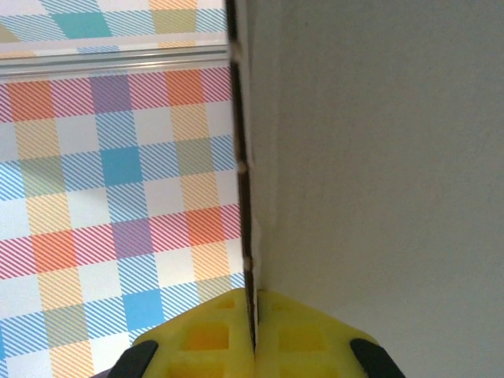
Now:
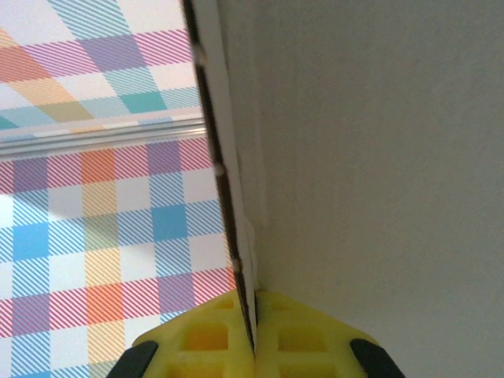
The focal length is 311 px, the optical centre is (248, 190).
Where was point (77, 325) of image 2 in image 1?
[25, 274]
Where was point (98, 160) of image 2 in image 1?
[31, 93]
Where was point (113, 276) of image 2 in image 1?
[61, 223]
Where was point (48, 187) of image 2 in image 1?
out of view
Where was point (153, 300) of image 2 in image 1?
[109, 246]
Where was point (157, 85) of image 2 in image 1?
[99, 5]
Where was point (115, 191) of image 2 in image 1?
[55, 131]
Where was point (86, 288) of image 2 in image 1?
[32, 237]
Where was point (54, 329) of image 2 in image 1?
[0, 279]
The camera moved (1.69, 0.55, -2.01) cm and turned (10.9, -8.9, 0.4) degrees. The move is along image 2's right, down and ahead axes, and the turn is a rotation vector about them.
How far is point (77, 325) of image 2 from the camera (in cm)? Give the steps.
Same point in image 1: (25, 274)
Lens distortion: small
Corrected for the turn = (25, 274) rotated by (-10.9, 8.9, -0.4) degrees = (80, 332)
Parallax in y = 332 - 325 = 7 px, too small to triangulate
Depth: about 73.6 cm
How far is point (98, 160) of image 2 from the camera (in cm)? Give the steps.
Same point in image 1: (31, 93)
Lens distortion: small
Corrected for the turn = (31, 93) rotated by (-10.9, 8.9, -0.4) degrees = (102, 162)
Parallax in x = 102 - 98 = 4 px, too small to triangulate
Depth: about 81.7 cm
